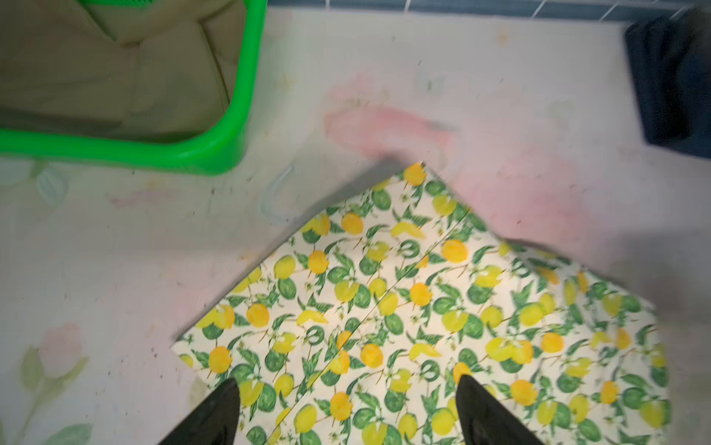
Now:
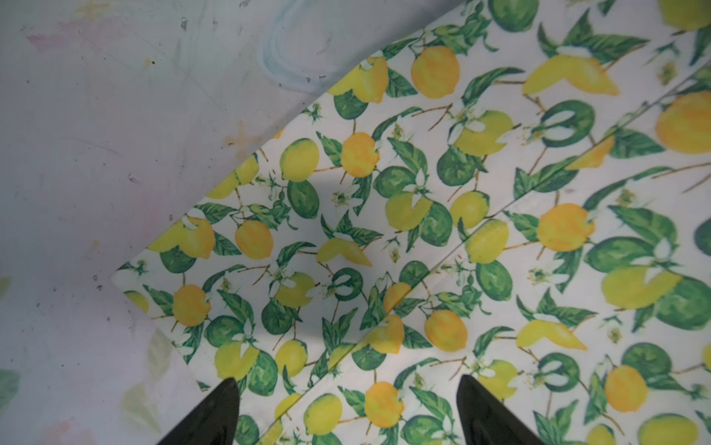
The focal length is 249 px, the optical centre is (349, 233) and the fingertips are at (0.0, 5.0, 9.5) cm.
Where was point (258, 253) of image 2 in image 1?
[260, 323]
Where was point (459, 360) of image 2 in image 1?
[380, 371]
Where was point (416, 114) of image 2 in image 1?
[346, 241]
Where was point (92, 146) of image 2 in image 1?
[152, 264]
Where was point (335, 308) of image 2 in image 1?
[309, 350]
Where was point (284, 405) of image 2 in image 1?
[281, 416]
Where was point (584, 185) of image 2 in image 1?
[423, 274]
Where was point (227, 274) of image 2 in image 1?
[242, 337]
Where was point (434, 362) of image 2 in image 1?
[367, 375]
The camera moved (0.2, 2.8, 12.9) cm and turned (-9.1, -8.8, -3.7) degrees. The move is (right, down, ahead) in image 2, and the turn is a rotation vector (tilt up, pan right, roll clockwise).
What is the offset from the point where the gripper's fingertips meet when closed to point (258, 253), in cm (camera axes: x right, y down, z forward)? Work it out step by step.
In image 1: (260, 323)
Lens distortion: small
Corrected for the turn = (260, 323) rotated by (9.1, 8.8, 3.7) degrees = (300, 273)
Parallax in x = 300 - 258 = 42 px
Pixels from centre = 300 - 349 = -49 px
Depth = (focal length * move right - pixels from centre * move ahead) / parallax = (249 * 0.2 - (-49) * 12.9) / 42 = (49.8 - (-632.1)) / 42 = 681.9 / 42 = 16.2 cm
Right of the camera = (x - centre x) * depth / focal length = (258 - 349) * 16.2 / 249 = -5.9 cm
Down from the camera = (y - centre y) * depth / focal length = (253 - 233) * 16.2 / 249 = 1.3 cm
From the fingertips = (right, down, depth) - fingertips = (-5.9, 1.3, 16.2) - (0.0, 5.0, 9.5) = (-5.9, -3.7, 6.7) cm
Would the fingertips close on that exact spot? no
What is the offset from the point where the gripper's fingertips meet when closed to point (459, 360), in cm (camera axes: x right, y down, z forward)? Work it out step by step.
In image 1: (380, 371)
Lens distortion: small
Corrected for the turn = (380, 371) rotated by (9.1, 8.8, 3.7) degrees = (409, 329)
Parallax in x = 409 - 459 = -50 px
Pixels from centre = 409 - 349 = 60 px
Depth = (focal length * move right - pixels from centre * move ahead) / parallax = (249 * 0.2 - 60 * 12.9) / (-50) = (49.8 - 774) / (-50) = -724.2 / (-50) = 14.5 cm
Right of the camera ≈ 6.4 cm
Down from the camera ≈ 6.9 cm
From the fingertips = (right, down, depth) - fingertips = (6.4, 6.9, 14.5) - (0.0, 5.0, 9.5) = (6.4, 1.9, 5.0) cm
Would the fingertips close on that exact spot? no
